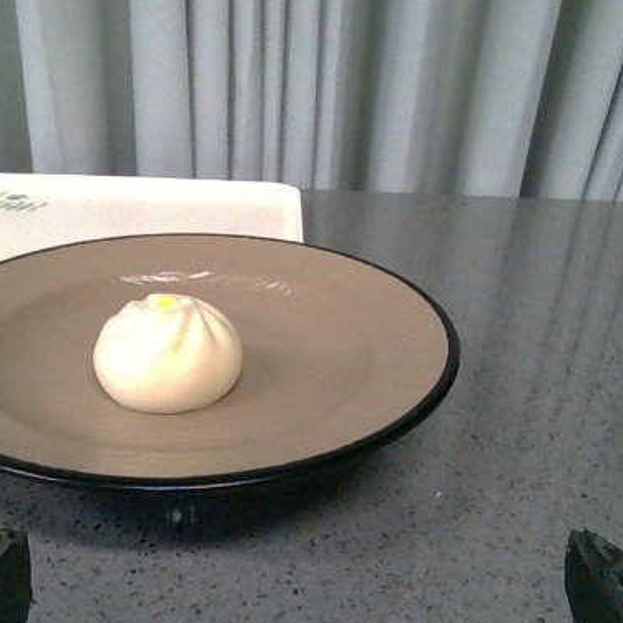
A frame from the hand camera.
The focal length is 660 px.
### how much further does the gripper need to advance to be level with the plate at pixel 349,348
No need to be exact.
About 19 centimetres along the axis.

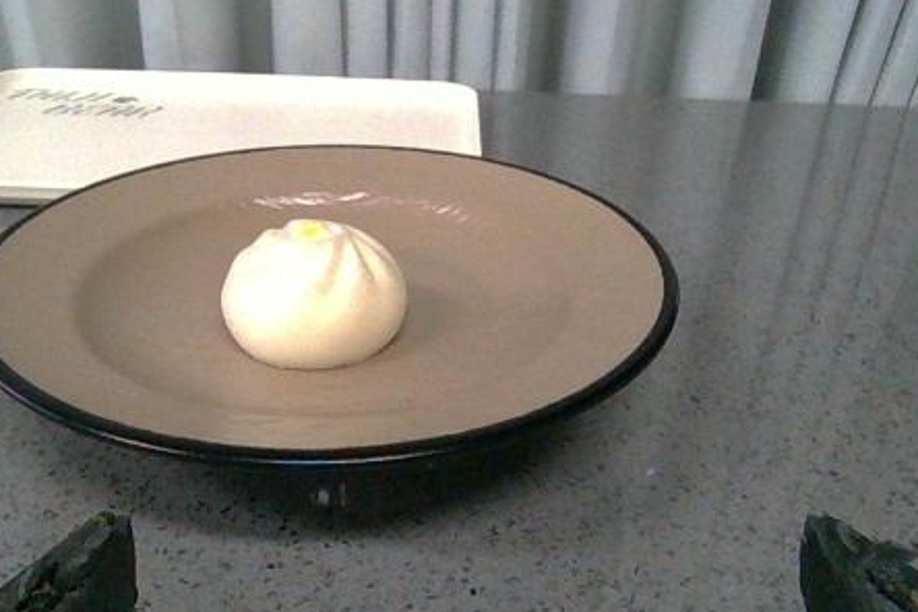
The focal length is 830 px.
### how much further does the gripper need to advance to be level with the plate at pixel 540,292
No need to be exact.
About 18 centimetres along the axis.

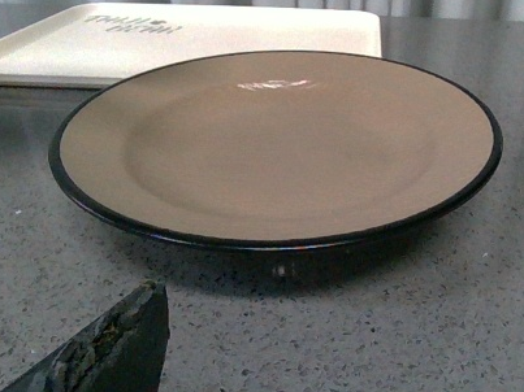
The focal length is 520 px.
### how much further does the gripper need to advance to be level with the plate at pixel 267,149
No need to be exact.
About 20 centimetres along the axis.

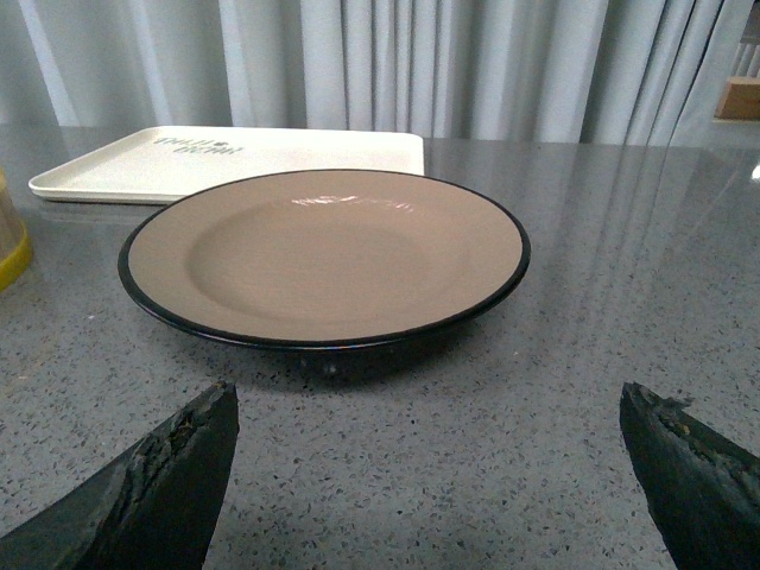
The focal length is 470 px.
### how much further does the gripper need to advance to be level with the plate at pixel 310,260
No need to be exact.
About 20 centimetres along the axis.

